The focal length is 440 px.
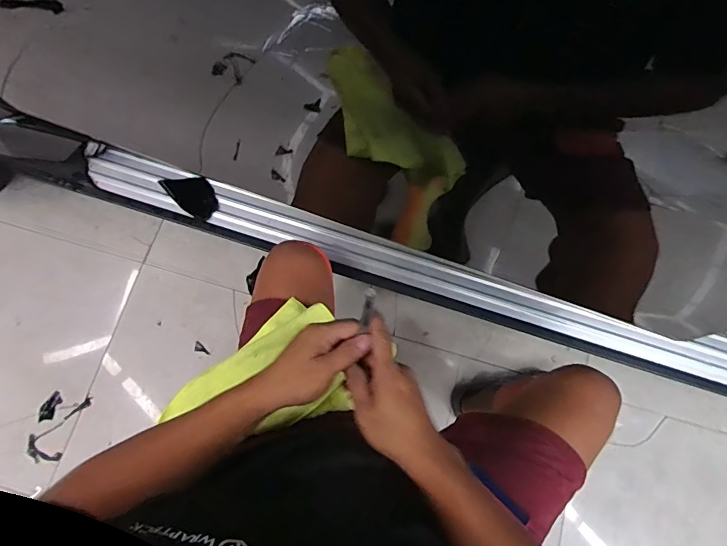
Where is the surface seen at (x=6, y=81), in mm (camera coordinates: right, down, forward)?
(-1105, -592, 1362)

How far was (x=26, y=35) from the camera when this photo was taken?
3.832 feet

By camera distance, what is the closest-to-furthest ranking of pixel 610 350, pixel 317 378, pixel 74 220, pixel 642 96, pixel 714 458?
pixel 317 378
pixel 642 96
pixel 610 350
pixel 714 458
pixel 74 220

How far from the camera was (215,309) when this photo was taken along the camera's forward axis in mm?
1183

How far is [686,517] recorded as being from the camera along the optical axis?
1057mm

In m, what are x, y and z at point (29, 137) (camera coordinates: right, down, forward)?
(-0.678, -0.275, 0.894)

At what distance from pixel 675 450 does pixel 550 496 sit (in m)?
0.727

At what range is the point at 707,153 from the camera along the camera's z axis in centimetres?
123.5

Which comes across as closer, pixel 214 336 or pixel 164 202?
pixel 164 202

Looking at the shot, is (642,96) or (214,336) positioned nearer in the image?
(642,96)

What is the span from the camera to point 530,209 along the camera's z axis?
115.2 cm

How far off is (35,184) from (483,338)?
1.316m

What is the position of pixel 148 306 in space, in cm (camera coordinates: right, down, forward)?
(-58.4, 9.2, 119.7)

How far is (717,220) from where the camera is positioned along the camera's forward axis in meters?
1.249

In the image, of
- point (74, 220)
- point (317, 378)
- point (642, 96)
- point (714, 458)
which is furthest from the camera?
point (74, 220)

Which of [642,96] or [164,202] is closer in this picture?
[642,96]

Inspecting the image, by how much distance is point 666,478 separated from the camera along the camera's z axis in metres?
1.076

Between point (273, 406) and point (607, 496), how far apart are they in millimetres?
1033

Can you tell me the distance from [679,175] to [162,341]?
1.531 metres

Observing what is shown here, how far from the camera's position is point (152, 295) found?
3.931 feet

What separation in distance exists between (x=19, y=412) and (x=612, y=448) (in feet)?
4.992

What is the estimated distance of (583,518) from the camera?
1067 millimetres

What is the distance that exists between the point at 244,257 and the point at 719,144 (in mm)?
1331
